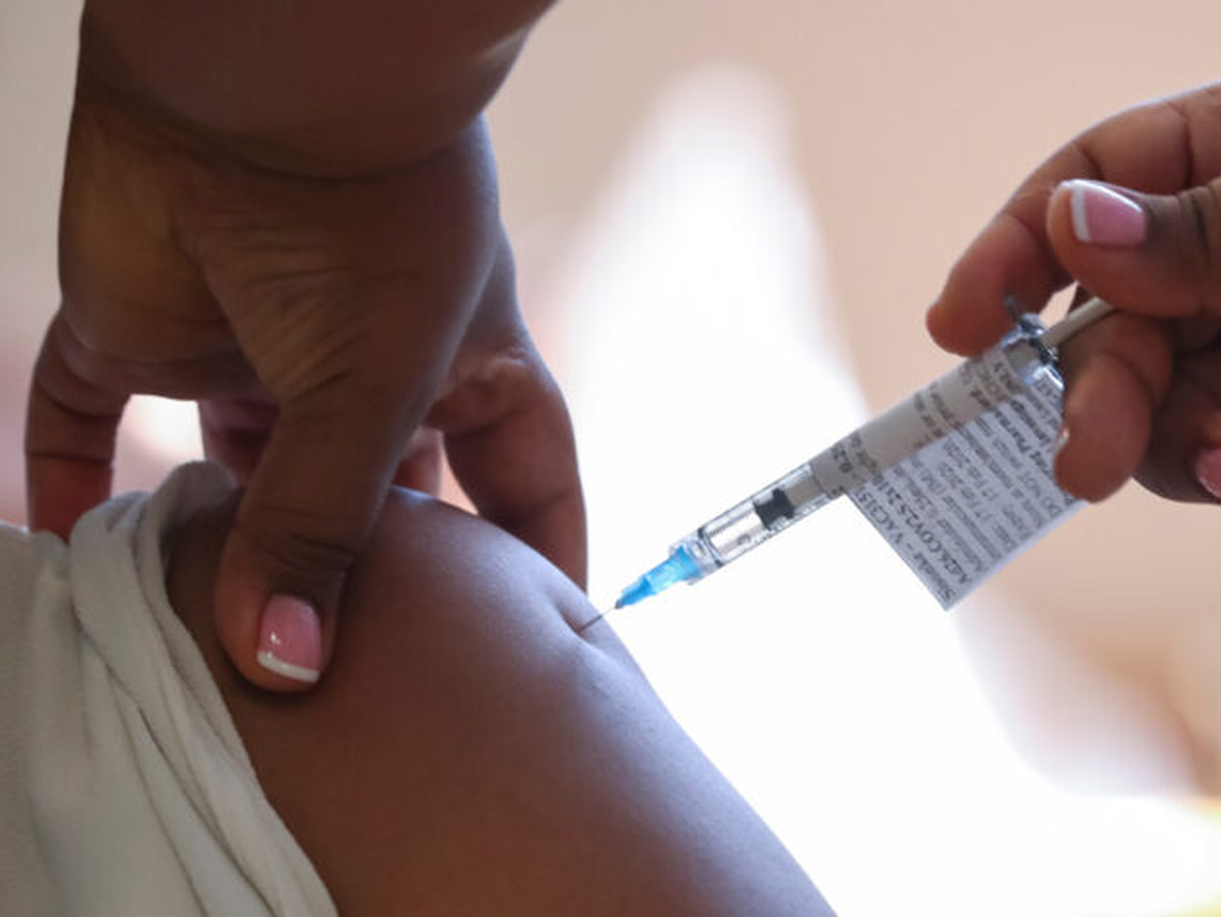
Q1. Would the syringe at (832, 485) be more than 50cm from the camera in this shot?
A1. Nope.

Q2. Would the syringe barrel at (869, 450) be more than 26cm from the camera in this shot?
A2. Yep.

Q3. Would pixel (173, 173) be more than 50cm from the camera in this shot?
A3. Nope.

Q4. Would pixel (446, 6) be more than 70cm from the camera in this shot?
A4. Nope.

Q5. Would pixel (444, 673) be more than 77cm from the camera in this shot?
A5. Nope.

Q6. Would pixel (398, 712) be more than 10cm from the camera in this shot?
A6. Yep.

